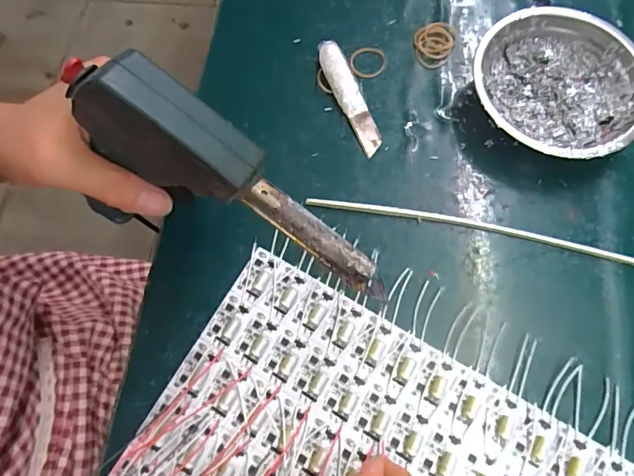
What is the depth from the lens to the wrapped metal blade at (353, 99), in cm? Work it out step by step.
Edge pixels: (322, 41), (376, 151)
Real size across the line of sight ≈ 9.9 cm
Size in the image = √((376 − 322)² + (151 − 41)²) = 123 px
Focal length ≈ 440 px
Distance = focal length × real size ÷ size in the image = 440 × 9.9 ÷ 123 = 35.4 cm
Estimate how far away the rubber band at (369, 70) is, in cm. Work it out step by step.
Edge pixels: (349, 63), (387, 63)
Real size across the line of sight ≈ 3.3 cm
Size in the image = 387 − 349 = 38 px
Distance = focal length × real size ÷ size in the image = 440 × 3.3 ÷ 38 = 38.2 cm
